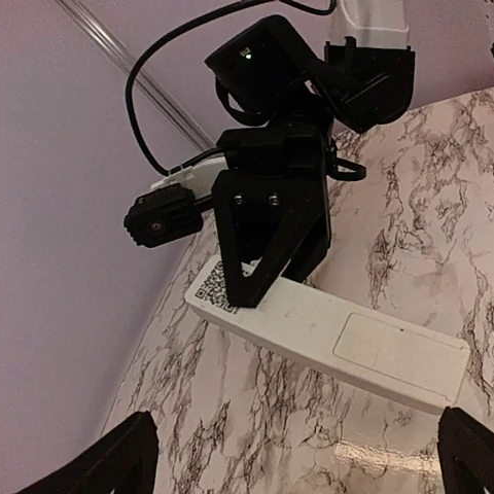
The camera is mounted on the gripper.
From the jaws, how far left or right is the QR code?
4.6 cm left.

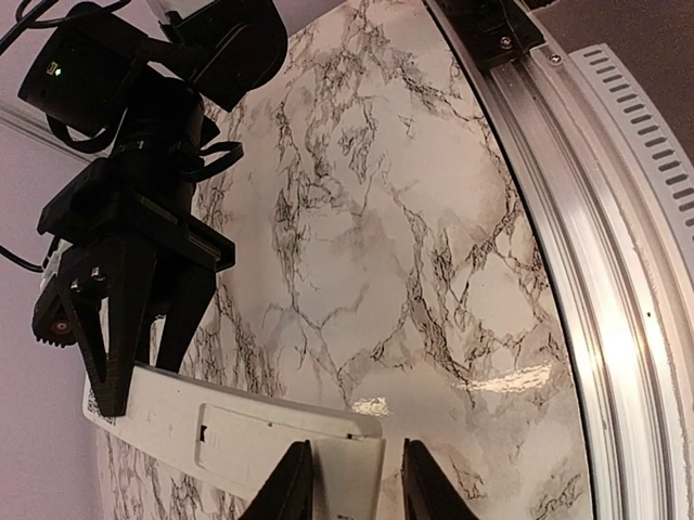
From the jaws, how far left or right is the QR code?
12.7 cm left.

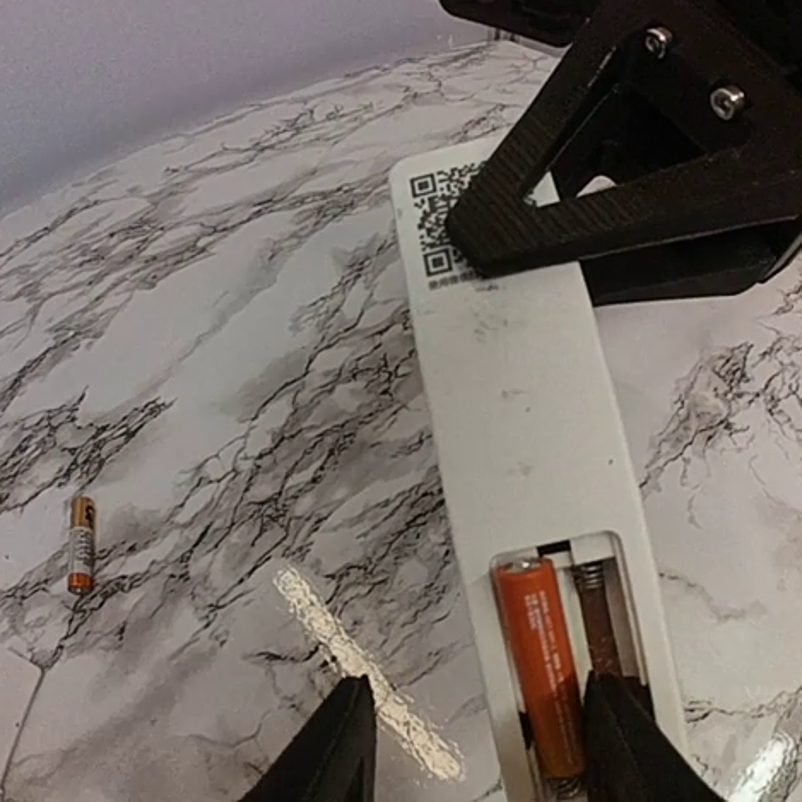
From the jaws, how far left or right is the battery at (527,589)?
0.8 cm right.

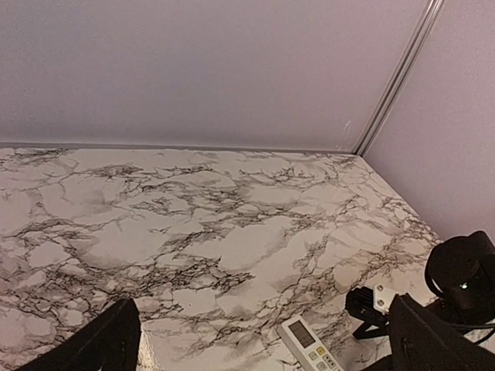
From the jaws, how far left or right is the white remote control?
5.3 cm right.

